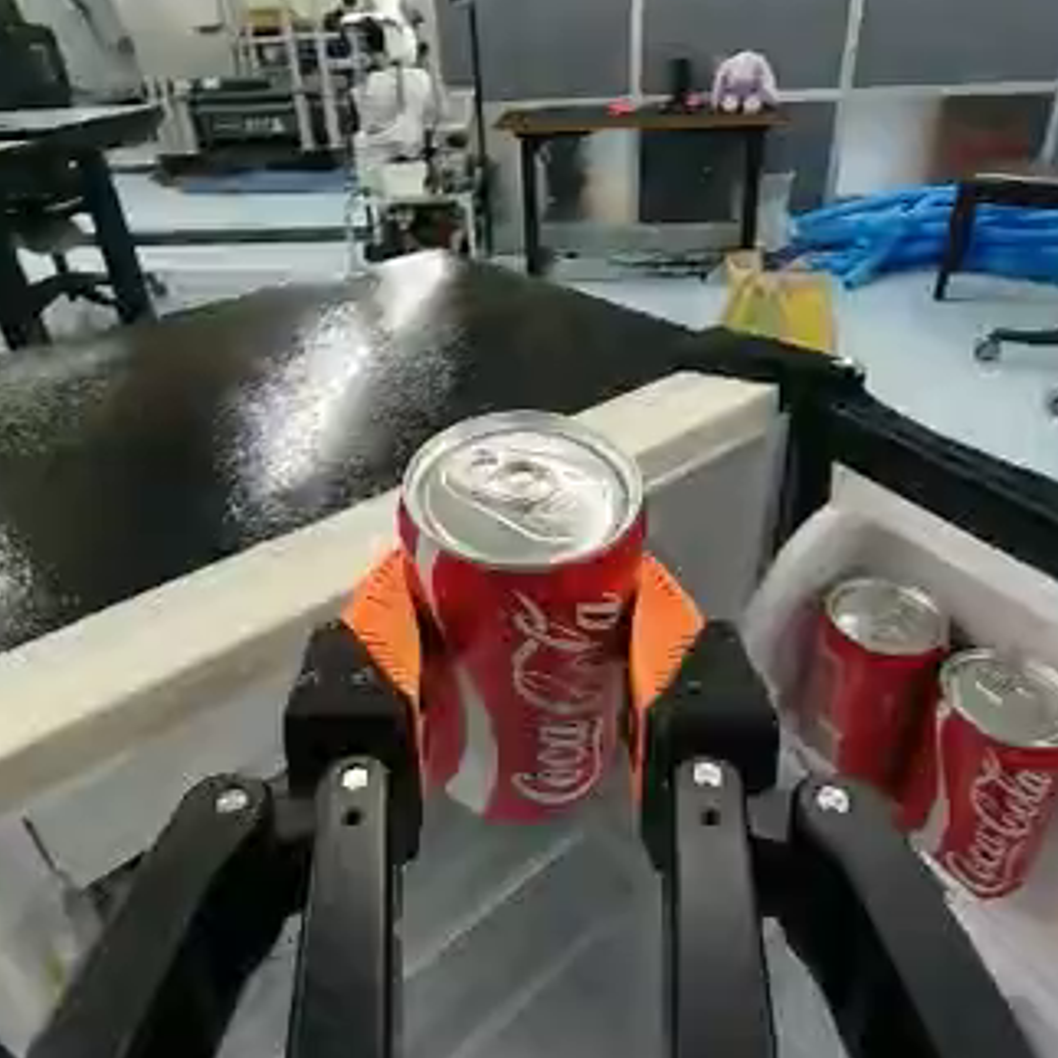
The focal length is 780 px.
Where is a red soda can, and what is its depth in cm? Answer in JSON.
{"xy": [522, 506], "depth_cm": 17.9}
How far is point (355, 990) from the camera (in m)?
0.096
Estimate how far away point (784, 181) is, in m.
3.300
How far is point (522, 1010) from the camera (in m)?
0.679
